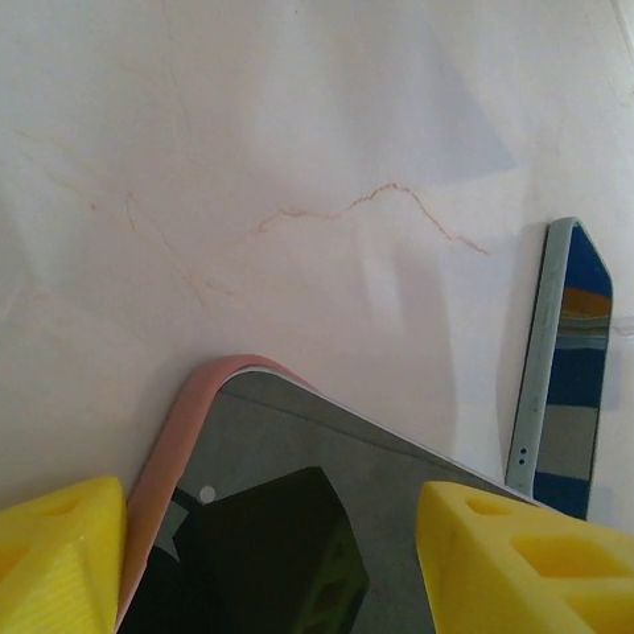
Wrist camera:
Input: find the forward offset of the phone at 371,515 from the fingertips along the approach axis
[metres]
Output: 0.022m
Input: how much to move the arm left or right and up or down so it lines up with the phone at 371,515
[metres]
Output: right 0.023m; down 0.024m
